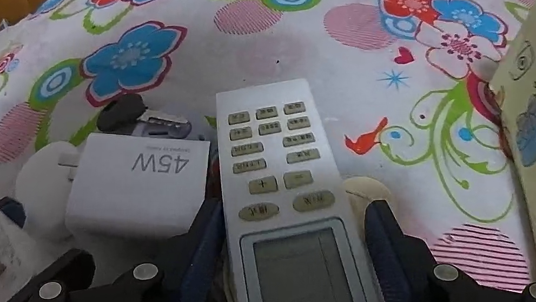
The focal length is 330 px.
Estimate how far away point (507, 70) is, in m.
0.151
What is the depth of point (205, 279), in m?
0.084
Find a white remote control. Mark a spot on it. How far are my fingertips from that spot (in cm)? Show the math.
Where the fingertips would meet: at (297, 215), depth ≈ 12.9 cm
White remote control: at (292, 218), depth ≈ 10.9 cm
Forward = object depth - fingertip depth = 10.9 - 12.9 = -2.0 cm
Right of the fingertips ≈ -0.2 cm
Down from the fingertips ≈ -0.4 cm
Total distance = √(forward² + right² + down²) = √((-2.0)² + (-0.2)² + (-0.4)²) = 2.0 cm
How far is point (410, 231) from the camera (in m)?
0.132
